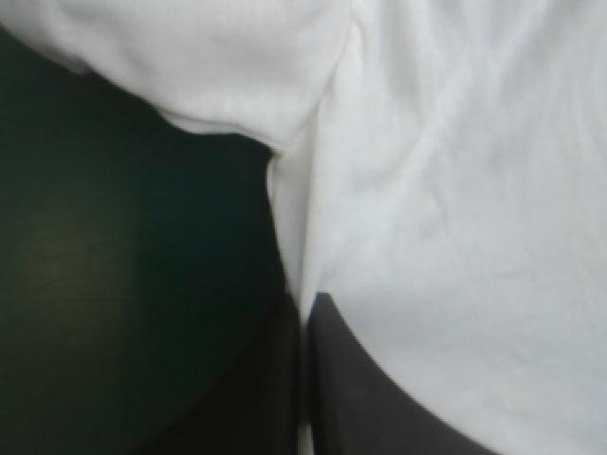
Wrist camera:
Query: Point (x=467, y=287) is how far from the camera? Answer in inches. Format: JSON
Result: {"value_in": 6.0}
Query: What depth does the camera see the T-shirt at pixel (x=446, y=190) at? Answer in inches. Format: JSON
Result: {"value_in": 5.9}
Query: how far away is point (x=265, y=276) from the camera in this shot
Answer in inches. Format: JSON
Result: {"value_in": 5.5}
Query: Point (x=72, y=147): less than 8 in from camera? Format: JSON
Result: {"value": true}
